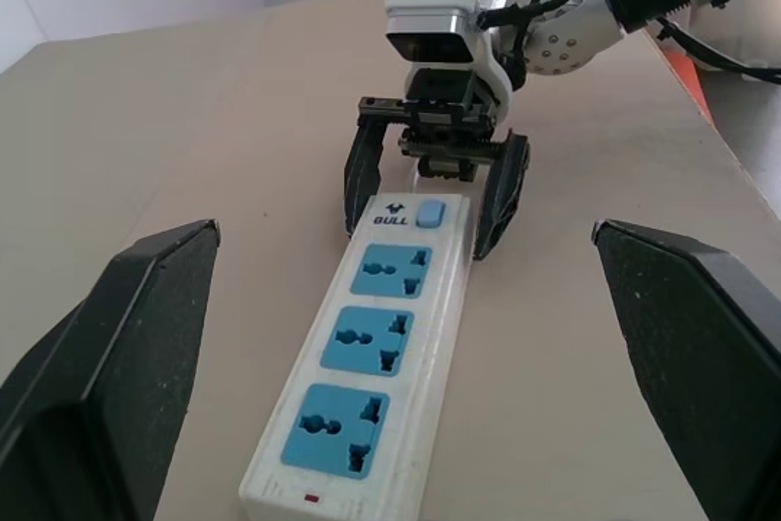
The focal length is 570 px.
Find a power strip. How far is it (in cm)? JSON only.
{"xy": [340, 462], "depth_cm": 20.0}
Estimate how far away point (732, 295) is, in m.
0.069
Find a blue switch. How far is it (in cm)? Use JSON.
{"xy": [430, 216], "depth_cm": 29.0}
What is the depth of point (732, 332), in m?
0.067
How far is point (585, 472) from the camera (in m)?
0.207
